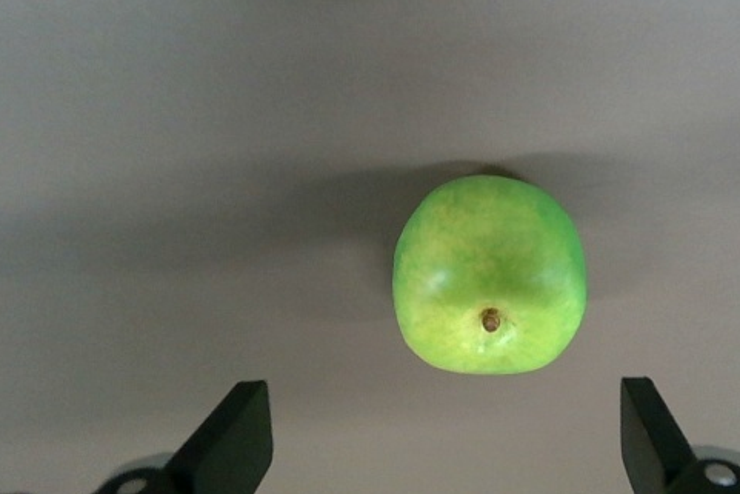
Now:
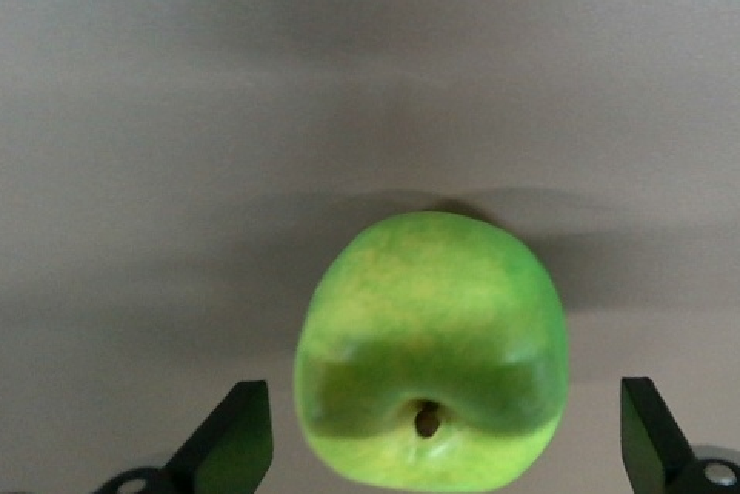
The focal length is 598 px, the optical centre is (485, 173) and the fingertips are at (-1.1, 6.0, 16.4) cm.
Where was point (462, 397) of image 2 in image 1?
[515, 302]
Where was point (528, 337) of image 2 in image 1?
[558, 258]
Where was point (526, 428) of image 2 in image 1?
[561, 321]
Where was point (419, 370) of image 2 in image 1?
[486, 283]
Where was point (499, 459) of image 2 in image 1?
[543, 343]
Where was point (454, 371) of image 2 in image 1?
[509, 283]
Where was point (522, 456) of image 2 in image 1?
[559, 340]
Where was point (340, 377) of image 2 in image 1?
[432, 293]
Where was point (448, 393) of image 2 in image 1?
[506, 298]
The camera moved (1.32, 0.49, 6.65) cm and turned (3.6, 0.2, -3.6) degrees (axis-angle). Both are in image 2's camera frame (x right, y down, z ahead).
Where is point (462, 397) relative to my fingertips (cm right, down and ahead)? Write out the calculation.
Match in image 1: (515, 302)
Lens distortion: small
Without the rotation = (515, 302) rotated by (-3.6, -0.2, 3.6) degrees = (504, 343)
Disparity in y = 343 − 397 = -54 px
Pixels from centre = 343 − 173 = 170 px
Depth = (focal length × move down − pixels from centre × move ahead) ÷ disparity = (598 × 0.49 − 170 × 6.65) ÷ (-54) = (293.02 − 1130.5) ÷ (-54) = -837.48 ÷ (-54) = 15.5 cm
Right of the camera = (x − centre x) × depth ÷ focal length = (462 − 485) × 15.5 ÷ 598 = -0.6 cm
Down from the camera = (y − centre y) × depth ÷ focal length = (397 − 173) × 15.5 ÷ 598 = 5.8 cm
Offset = (right, down, depth) − fingertips = (-0.6, 5.8, 15.5) − (-1.1, 6.0, 16.4) = (0.5, -0.2, -0.9) cm
Between the fingers? yes
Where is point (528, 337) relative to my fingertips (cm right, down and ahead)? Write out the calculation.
Match in image 1: (558, 258)
Lens distortion: small
Without the rotation = (558, 258) rotated by (-3.6, -0.2, 3.6) degrees = (550, 301)
Disparity in y = 301 − 337 = -36 px
Pixels from centre = 301 − 173 = 128 px
Depth = (focal length × move down − pixels from centre × move ahead) ÷ disparity = (598 × 0.49 − 128 × 6.65) ÷ (-36) = (293.02 − 851.2) ÷ (-36) = -558.18 ÷ (-36) = 15.5 cm
Right of the camera = (x − centre x) × depth ÷ focal length = (528 − 485) × 15.5 ÷ 598 = 1.1 cm
Down from the camera = (y − centre y) × depth ÷ focal length = (337 − 173) × 15.5 ÷ 598 = 4.3 cm
Offset = (right, down, depth) − fingertips = (1.1, 4.3, 15.5) − (-1.1, 6.0, 16.4) = (2.2, -1.7, -0.9) cm
Between the fingers? maybe
